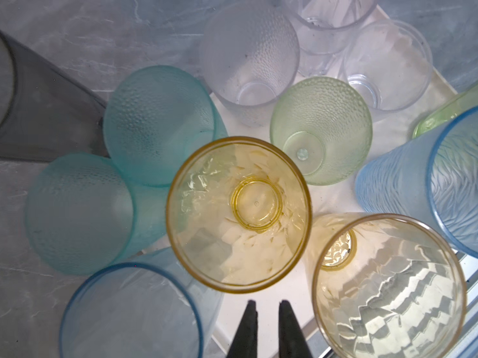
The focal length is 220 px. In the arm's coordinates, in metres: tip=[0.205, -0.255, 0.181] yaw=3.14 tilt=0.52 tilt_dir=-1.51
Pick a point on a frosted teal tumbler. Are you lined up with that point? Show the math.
Frosted teal tumbler: at (94, 217)
Spot straight below the gripper: (268, 290)
Error right in the image ≈ -0.122 m
Error up in the image ≈ 0.037 m
Image right, in the arm's axes = (cos(yaw), sin(yaw)) = (cos(3.14), sin(3.14)) = (-1.000, 0.002)
Image up, in the arm's axes = (-sin(yaw), cos(yaw)) = (-0.002, -1.000)
Move = error right × image right + error up × image up = -0.122 × (-1.000, 0.002) + 0.037 × (-0.002, -1.000) = (0.122, -0.037) m
Target = tip + move = (0.205, -0.255) + (0.122, -0.037) = (0.327, -0.292) m
Length of the move = √(0.122² + (-0.037)²) = 0.127 m
Lined up (within 0.02 m)? 0.127 ≥ 0.02, so no
